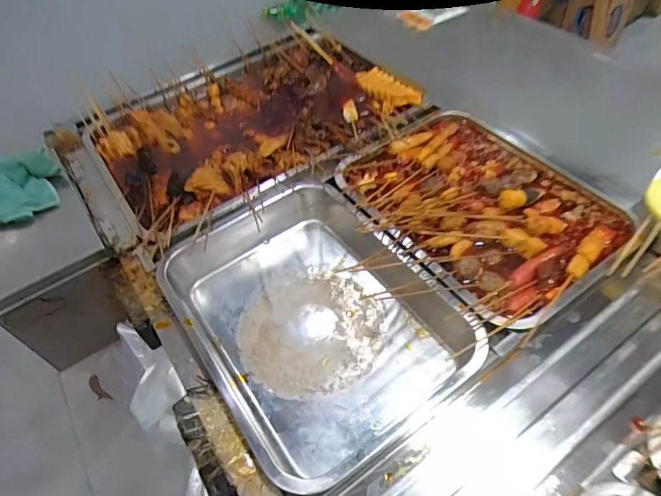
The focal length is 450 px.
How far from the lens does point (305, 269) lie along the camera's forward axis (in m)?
0.704

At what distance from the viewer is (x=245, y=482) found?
464 millimetres

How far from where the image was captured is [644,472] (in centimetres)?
43.6

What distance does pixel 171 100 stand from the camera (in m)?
0.933

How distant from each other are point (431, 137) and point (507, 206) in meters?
0.192

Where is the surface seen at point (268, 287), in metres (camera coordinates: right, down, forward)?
(-0.094, 0.059, 0.690)

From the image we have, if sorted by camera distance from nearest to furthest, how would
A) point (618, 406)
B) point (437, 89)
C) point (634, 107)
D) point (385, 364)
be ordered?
point (618, 406) < point (385, 364) < point (634, 107) < point (437, 89)

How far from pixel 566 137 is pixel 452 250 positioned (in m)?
0.774

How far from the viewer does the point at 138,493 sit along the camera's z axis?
1244 millimetres

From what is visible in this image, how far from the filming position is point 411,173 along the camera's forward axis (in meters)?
0.735

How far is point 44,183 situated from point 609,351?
854 mm

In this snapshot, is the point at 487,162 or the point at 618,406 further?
the point at 487,162

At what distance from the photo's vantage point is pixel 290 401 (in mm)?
573

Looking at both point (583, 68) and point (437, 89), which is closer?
point (583, 68)

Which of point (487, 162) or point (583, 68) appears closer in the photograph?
point (487, 162)

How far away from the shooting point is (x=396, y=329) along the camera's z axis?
0.623 metres

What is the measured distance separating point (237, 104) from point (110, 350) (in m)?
0.522

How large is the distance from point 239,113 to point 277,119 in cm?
7.6

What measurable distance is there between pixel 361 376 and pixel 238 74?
27.85 inches

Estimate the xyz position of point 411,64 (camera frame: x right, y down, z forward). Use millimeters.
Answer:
(212, -484, 1195)

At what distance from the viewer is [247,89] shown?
0.942 metres

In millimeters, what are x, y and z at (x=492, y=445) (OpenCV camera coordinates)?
(175, 213, 490)

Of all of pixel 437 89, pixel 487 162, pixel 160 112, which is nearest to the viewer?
pixel 487 162
